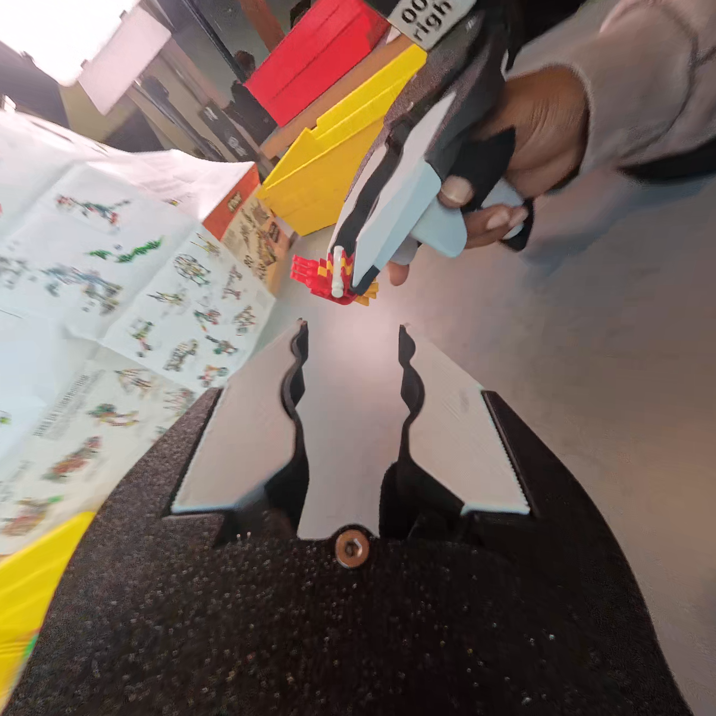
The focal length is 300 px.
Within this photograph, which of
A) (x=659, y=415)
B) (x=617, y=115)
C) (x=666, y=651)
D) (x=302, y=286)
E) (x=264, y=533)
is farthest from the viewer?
(x=302, y=286)

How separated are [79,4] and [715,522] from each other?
869 millimetres

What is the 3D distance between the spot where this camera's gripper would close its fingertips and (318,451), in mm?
148

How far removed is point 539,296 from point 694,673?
0.197 meters

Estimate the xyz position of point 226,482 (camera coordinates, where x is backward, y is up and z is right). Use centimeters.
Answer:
(-6.7, -2.8, -2.9)

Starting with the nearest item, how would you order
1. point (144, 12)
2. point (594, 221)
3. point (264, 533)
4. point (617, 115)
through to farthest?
point (264, 533), point (617, 115), point (594, 221), point (144, 12)

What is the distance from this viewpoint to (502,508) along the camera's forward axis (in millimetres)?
63

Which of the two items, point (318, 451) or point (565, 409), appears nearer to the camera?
point (565, 409)

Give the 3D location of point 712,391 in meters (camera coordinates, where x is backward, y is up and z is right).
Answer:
(-0.144, -0.016, 0.170)

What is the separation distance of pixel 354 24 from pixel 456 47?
56.5 centimetres

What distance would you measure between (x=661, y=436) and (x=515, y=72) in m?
0.539

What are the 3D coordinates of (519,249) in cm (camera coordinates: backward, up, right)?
(-24.2, 8.8, 13.0)

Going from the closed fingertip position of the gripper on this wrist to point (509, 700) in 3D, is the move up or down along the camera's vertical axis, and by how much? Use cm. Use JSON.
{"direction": "down", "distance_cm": 5.7}

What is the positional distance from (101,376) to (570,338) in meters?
0.418

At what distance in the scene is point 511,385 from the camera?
199 millimetres

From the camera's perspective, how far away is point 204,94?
3809mm

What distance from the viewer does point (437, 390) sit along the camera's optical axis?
9.4 centimetres

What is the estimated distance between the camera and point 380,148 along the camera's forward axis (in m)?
0.193

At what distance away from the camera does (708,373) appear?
0.485 ft

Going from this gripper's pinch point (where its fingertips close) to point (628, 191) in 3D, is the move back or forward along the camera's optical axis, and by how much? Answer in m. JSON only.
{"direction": "forward", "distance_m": 0.074}

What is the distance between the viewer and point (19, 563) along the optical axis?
234mm

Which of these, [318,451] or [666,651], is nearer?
[666,651]

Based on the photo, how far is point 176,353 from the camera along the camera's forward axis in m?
0.364

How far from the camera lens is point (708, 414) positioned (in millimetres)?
141

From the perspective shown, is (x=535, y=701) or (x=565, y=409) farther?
(x=565, y=409)

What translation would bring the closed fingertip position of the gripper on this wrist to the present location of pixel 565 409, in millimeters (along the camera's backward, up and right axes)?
(-22, -44, 121)

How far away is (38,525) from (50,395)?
0.379ft
